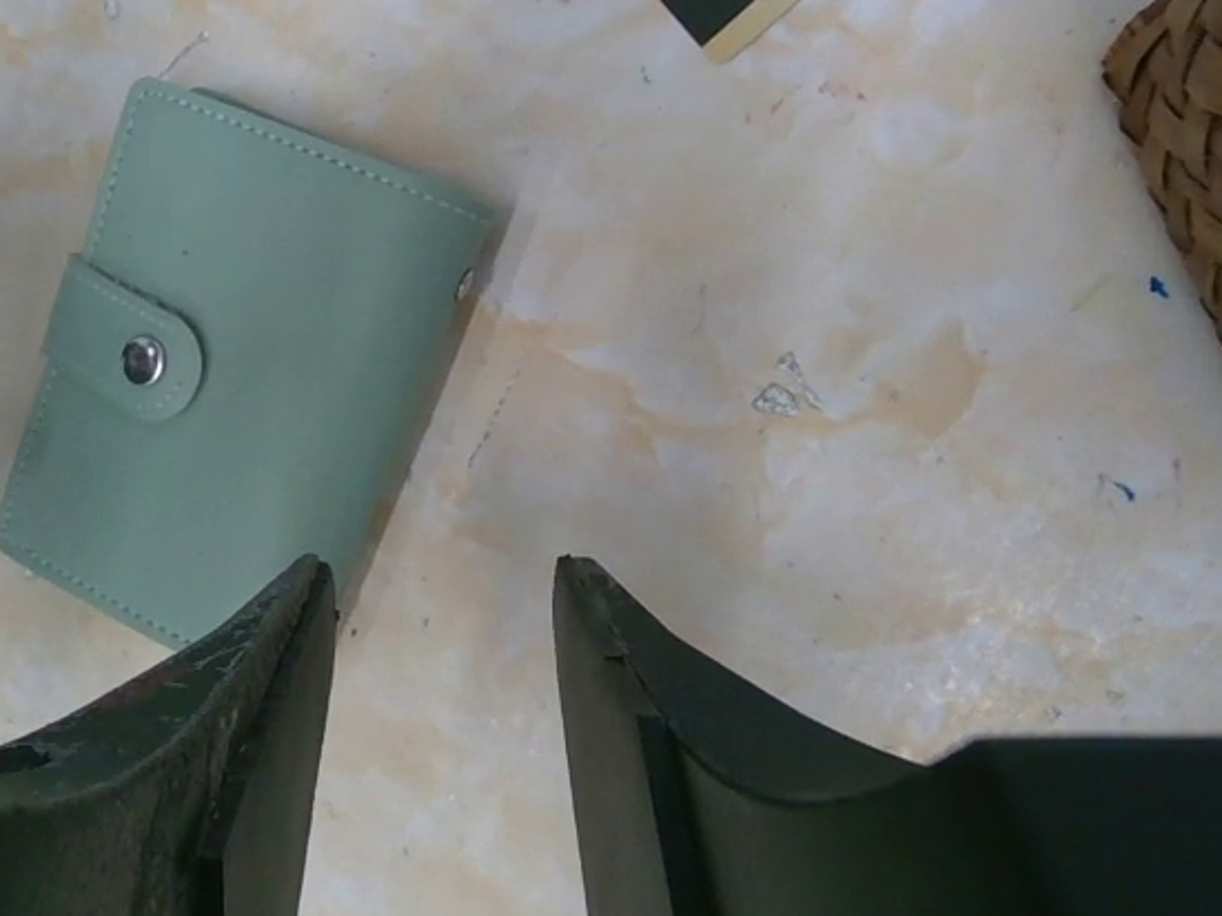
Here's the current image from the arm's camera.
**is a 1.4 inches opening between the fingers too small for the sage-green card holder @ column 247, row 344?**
Yes

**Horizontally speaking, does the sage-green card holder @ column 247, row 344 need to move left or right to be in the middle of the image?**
Right

